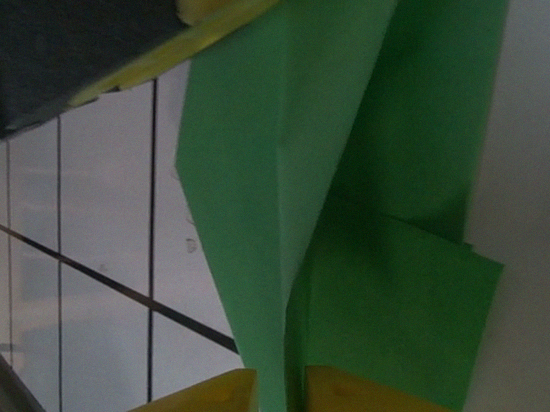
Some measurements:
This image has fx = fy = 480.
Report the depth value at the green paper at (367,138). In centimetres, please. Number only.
10.4

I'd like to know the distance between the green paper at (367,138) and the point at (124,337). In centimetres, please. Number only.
14.3

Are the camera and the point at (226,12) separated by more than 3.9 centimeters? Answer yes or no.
yes

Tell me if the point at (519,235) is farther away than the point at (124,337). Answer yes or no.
no

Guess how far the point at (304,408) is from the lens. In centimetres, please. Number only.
9.5

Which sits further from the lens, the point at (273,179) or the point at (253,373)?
point at (273,179)

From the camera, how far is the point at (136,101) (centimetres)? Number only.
18.2

